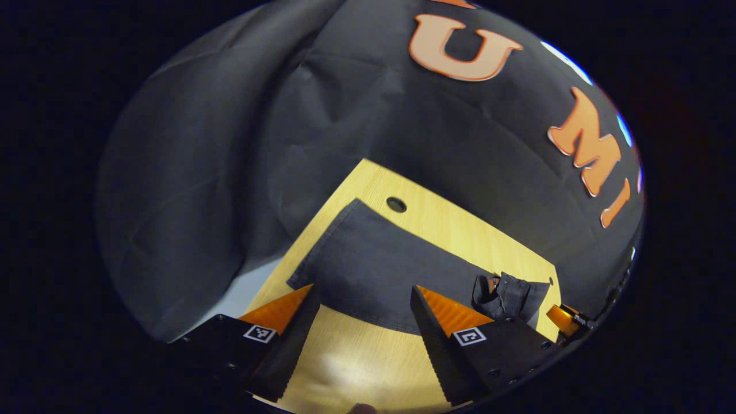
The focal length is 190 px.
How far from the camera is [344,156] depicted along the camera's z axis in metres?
0.571

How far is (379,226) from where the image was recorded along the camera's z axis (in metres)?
0.352

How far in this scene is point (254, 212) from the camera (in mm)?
684

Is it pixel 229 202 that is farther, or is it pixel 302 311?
pixel 229 202

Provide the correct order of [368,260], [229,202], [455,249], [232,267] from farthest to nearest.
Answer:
[232,267] > [229,202] > [455,249] > [368,260]

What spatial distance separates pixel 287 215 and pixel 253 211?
0.576 ft

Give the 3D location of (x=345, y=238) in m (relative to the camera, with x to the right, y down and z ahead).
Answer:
(-0.037, 0.052, 0.306)

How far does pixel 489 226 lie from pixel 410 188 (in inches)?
12.83

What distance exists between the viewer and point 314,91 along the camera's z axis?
409 millimetres

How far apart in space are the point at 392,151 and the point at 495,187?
0.338m

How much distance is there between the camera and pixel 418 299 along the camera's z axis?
0.129 metres

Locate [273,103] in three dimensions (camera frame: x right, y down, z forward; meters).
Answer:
(-0.278, -0.365, 0.403)

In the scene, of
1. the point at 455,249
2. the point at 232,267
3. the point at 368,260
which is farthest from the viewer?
the point at 232,267

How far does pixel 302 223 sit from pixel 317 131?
1.677 ft

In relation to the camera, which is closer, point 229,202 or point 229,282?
point 229,202

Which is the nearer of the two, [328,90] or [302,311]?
[302,311]

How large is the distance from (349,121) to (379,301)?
50.6cm

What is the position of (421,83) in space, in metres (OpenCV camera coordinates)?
(0.131, -0.354, 0.332)

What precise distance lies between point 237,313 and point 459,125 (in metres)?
1.363

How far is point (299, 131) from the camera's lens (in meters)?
0.513

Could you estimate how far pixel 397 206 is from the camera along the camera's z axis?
0.427 m

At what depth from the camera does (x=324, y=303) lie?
0.216m

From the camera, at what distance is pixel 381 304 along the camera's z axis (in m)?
0.239
